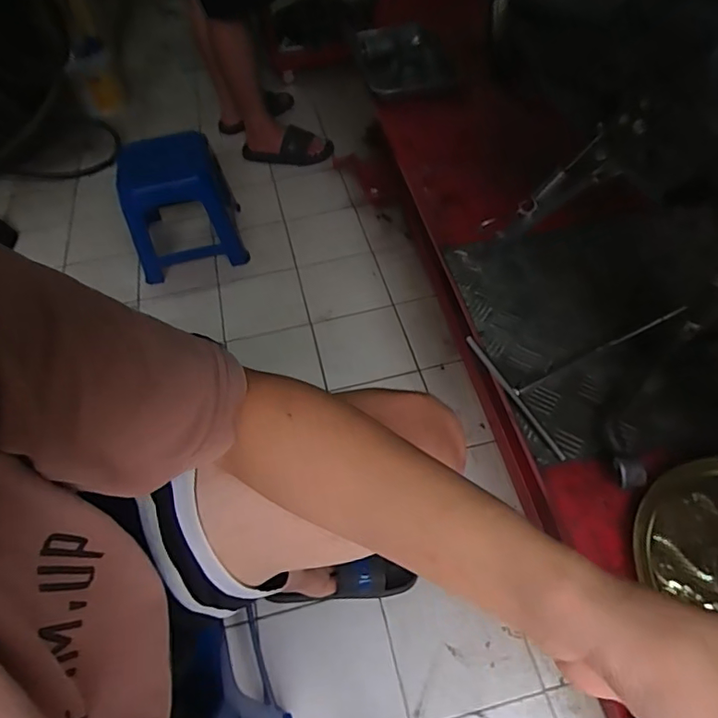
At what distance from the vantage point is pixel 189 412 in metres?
0.30

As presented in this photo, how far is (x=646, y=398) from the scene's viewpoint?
0.66 meters

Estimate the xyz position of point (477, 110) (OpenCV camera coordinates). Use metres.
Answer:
(0.238, -0.499, 1.060)

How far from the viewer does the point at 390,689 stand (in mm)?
780

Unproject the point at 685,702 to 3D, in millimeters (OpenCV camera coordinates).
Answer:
(113, 120, 184)

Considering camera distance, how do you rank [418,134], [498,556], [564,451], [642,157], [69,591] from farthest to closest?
1. [418,134]
2. [564,451]
3. [642,157]
4. [69,591]
5. [498,556]

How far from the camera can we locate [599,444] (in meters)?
0.64

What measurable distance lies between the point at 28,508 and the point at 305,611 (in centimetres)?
67.7

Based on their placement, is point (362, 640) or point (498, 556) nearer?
point (498, 556)

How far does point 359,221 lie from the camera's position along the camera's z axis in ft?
4.95

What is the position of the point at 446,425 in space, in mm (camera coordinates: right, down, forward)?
(66, 50, 398)

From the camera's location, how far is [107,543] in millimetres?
341

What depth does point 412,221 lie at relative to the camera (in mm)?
1386

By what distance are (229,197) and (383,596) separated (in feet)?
3.79

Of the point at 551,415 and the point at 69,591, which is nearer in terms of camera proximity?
the point at 69,591

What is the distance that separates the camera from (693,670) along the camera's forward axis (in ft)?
0.61

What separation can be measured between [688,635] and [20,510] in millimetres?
297

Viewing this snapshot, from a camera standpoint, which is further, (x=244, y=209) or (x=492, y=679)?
(x=244, y=209)

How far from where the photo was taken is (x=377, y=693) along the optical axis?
780 mm

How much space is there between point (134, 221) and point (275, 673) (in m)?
1.01

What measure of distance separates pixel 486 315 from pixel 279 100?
1.55 metres

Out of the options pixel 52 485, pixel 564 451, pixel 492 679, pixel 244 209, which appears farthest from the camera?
pixel 244 209

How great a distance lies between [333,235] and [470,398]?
0.62 m
